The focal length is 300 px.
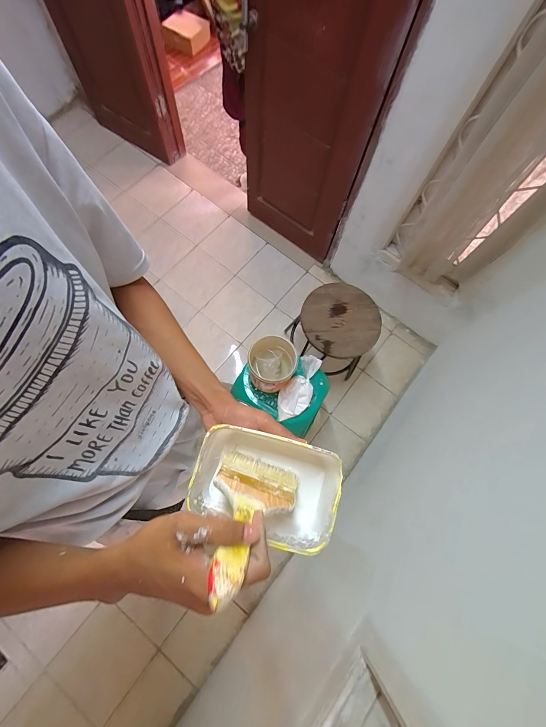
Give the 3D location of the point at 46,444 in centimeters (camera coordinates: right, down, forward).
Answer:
(-22.0, 7.8, 29.1)

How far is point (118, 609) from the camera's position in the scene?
4.115 feet

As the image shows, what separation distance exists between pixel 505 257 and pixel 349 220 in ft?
2.080

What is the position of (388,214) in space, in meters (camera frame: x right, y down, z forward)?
(0.475, -0.611, 1.231)

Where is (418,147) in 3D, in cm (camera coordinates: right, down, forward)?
(48.4, -71.8, 99.7)

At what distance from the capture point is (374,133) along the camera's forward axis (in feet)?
3.372

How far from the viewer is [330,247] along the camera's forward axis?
5.289 ft

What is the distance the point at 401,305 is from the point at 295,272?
592 mm

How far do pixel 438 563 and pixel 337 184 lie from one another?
1634 millimetres

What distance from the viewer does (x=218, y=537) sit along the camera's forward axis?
0.248 metres

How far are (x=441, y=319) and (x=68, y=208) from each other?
5.060 feet

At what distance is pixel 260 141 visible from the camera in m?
1.417

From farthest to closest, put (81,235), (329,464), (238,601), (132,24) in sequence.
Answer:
(132,24) > (238,601) > (329,464) > (81,235)

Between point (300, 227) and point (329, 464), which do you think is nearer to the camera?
point (329, 464)

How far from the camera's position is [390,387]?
156.8cm

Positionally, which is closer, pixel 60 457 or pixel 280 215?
pixel 60 457

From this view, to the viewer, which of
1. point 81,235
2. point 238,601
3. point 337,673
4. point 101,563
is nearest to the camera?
point 101,563

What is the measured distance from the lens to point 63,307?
0.821ft

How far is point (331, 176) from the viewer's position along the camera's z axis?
134.9 cm

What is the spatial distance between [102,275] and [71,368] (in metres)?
0.120

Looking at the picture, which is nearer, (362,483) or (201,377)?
(201,377)

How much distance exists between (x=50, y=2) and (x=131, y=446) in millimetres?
2508

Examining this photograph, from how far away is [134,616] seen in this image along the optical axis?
4.079ft
